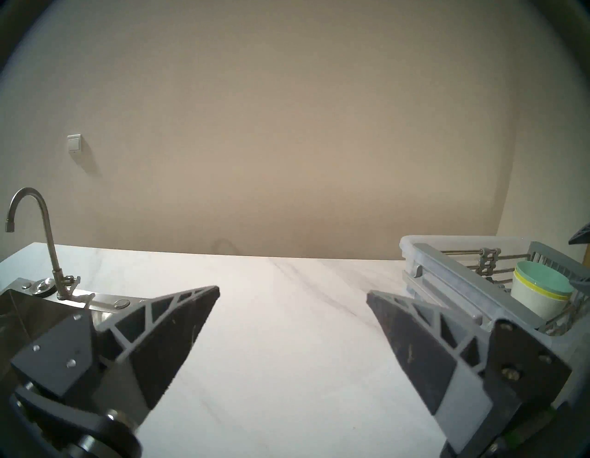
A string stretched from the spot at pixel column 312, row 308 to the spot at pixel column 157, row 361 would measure 513 millimetres.
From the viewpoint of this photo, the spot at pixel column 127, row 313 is 68 millimetres away.
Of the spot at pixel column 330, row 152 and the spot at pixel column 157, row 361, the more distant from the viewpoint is the spot at pixel column 330, row 152.
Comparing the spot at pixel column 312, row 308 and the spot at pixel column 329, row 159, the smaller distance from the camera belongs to the spot at pixel column 312, row 308.
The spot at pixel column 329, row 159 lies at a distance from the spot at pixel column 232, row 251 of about 612 millimetres.
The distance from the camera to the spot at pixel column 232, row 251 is 1057 millimetres.
